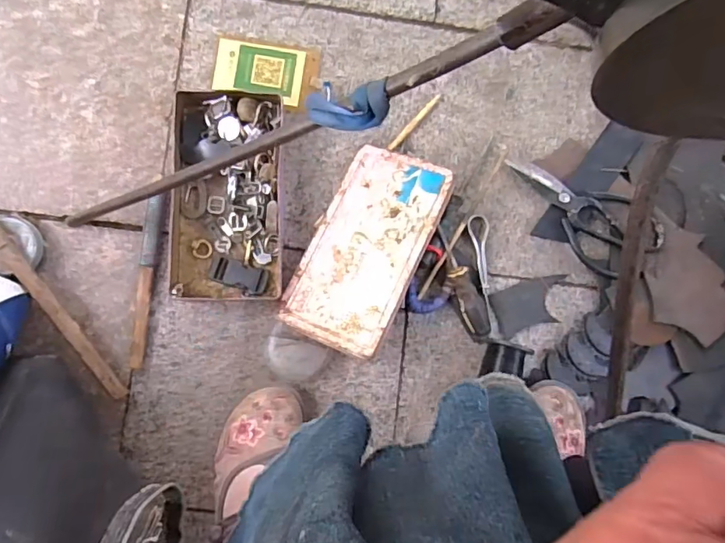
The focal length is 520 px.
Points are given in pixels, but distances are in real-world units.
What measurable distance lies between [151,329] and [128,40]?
1.053 ft

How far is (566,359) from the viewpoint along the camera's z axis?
1.964ft

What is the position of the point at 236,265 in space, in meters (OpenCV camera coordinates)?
(-0.138, -0.006, 0.561)

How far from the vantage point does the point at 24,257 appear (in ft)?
1.68

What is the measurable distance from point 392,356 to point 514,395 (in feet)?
0.84

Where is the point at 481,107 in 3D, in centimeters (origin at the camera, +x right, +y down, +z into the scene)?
(14.0, -19.3, 62.0)

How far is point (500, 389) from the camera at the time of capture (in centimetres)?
35.5

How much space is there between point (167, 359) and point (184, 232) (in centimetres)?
13.8

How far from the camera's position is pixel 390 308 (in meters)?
0.53

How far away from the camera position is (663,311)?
0.61 metres

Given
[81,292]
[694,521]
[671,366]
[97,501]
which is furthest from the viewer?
[671,366]

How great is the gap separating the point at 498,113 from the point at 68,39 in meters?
0.49

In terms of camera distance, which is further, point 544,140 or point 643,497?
point 544,140

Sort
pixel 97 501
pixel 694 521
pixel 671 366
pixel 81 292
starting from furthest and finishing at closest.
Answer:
pixel 671 366 > pixel 81 292 > pixel 97 501 > pixel 694 521

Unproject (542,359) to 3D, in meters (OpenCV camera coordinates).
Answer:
(0.205, 0.101, 0.605)

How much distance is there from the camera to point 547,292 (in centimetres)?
61.4

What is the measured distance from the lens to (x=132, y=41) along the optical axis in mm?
568

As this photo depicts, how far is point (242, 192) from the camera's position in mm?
564

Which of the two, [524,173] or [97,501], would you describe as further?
[524,173]

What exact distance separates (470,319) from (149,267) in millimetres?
352

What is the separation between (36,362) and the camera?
508mm

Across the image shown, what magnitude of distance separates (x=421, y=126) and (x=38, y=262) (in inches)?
17.48
